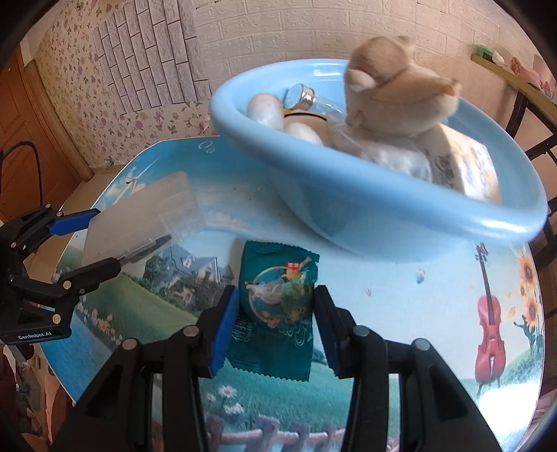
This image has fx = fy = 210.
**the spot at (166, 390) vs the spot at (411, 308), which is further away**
spot at (411, 308)

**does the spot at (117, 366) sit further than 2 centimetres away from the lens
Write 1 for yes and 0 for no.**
1

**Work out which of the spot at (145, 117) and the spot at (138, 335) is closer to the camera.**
spot at (138, 335)

